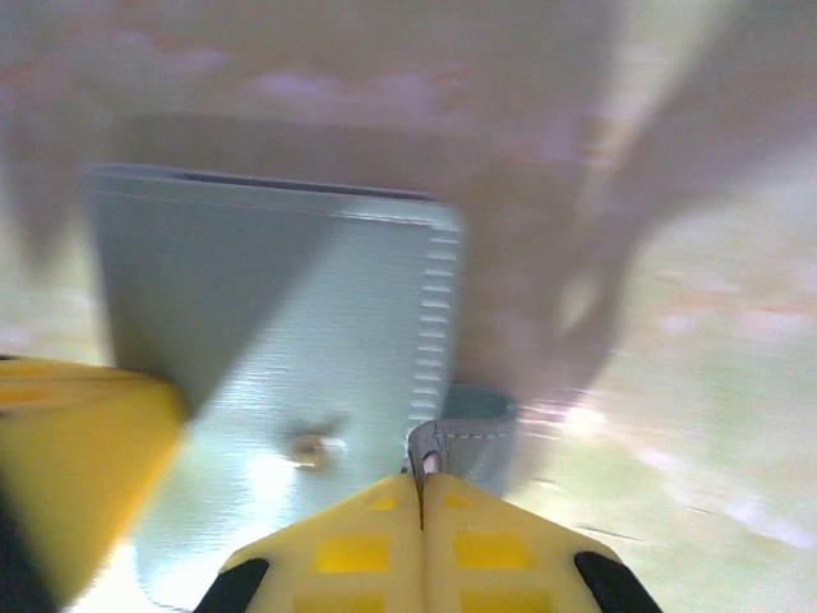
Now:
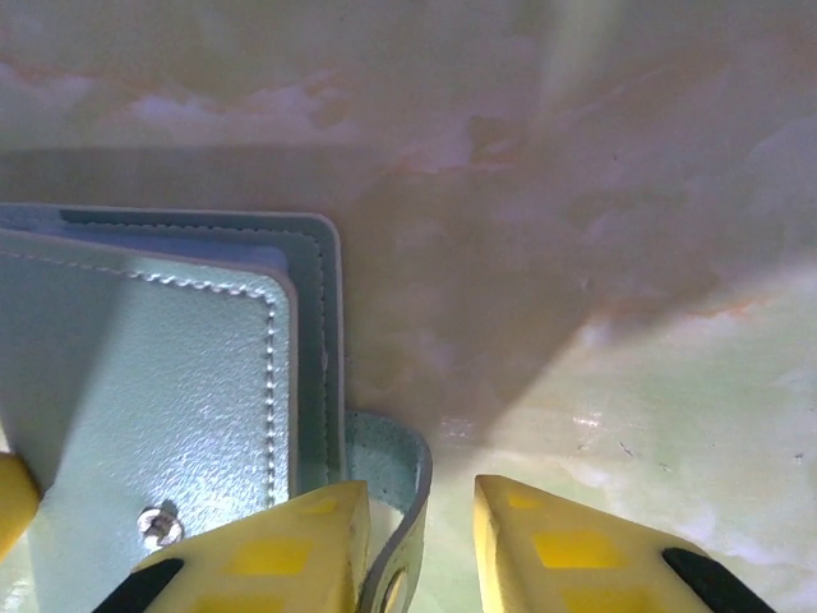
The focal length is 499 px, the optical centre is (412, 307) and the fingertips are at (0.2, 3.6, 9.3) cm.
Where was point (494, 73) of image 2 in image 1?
[608, 77]
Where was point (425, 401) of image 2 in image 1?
[509, 374]
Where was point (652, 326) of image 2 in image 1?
[724, 319]
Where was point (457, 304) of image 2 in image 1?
[548, 287]
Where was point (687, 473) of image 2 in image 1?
[743, 458]
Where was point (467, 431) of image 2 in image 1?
[544, 406]
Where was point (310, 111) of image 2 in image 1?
[432, 99]
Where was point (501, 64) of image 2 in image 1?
[615, 69]
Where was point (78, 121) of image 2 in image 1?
[208, 90]
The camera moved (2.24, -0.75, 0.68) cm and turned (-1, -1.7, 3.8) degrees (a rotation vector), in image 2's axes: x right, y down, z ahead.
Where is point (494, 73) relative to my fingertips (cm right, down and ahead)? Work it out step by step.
Match in image 1: (608, 77)
Lens distortion: small
Corrected for the turn = (608, 77) rotated by (1, 1.7, -3.8) degrees = (611, 50)
Parallax in x = 611 - 494 = 117 px
Pixels from centre = 611 - 412 = 199 px
Depth = (focal length × move right - pixels from centre × move ahead) / parallax = (499 × 2.24 - 199 × 0.68) / 117 = (1117.76 - 135.32) / 117 = 982.44 / 117 = 8.4 cm
Right of the camera = (x - centre x) × depth / focal length = (494 - 412) × 8.4 / 499 = 1.4 cm
Down from the camera = (y - centre y) × depth / focal length = (73 - 307) × 8.4 / 499 = -3.9 cm
From the fingertips = (right, down, depth) - fingertips = (1.4, -3.9, 8.4) - (0.2, 3.6, 9.3) = (1.2, -7.5, -0.9) cm
Between the fingers? no
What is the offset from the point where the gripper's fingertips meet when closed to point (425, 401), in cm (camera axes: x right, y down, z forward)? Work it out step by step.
Match in image 1: (509, 374)
Lens distortion: small
Corrected for the turn = (509, 374) rotated by (1, 1.7, -3.8) degrees = (528, 358)
Parallax in x = 528 - 425 = 103 px
Pixels from centre = 528 - 412 = 116 px
Depth = (focal length × move right - pixels from centre × move ahead) / parallax = (499 × 2.24 - 116 × 0.68) / 103 = (1117.76 - 78.88) / 103 = 1038.88 / 103 = 10.1 cm
Right of the camera = (x - centre x) × depth / focal length = (425 - 412) × 10.1 / 499 = 0.3 cm
Down from the camera = (y - centre y) × depth / focal length = (401 - 307) × 10.1 / 499 = 1.9 cm
From the fingertips = (right, down, depth) - fingertips = (0.3, 1.9, 10.1) - (0.2, 3.6, 9.3) = (0.1, -1.7, 0.8) cm
Between the fingers? maybe
